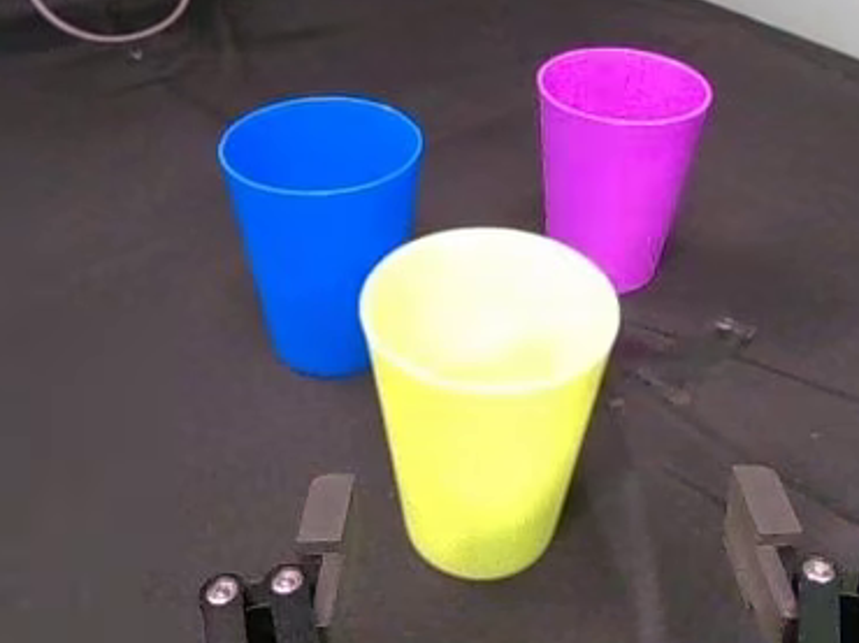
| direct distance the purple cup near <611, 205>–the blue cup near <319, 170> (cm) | 10.6 |
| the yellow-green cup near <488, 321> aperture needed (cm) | 5.4 |
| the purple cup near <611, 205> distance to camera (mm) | 332 |
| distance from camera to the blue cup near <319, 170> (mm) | 327 |
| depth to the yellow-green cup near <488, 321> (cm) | 25.4 |
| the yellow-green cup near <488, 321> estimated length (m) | 0.092 |
